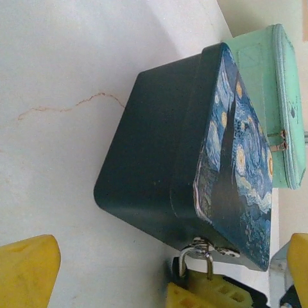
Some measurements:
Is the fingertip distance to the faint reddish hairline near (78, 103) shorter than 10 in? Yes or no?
Yes
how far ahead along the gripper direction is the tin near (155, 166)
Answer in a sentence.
Along where the gripper points, the separation between its tips and the tin near (155, 166) is 6.1 cm.
